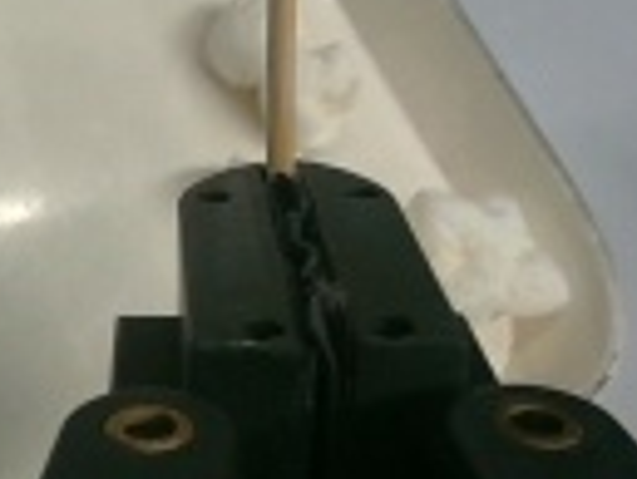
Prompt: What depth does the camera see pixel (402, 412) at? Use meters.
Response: 0.081 meters

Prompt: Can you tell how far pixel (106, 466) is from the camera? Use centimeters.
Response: 6.8 centimeters

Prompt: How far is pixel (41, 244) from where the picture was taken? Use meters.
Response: 0.145 meters

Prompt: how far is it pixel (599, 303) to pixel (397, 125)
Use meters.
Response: 0.048 meters

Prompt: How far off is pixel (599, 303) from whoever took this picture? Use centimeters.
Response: 18.8 centimeters

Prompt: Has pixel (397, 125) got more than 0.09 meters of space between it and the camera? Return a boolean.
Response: true

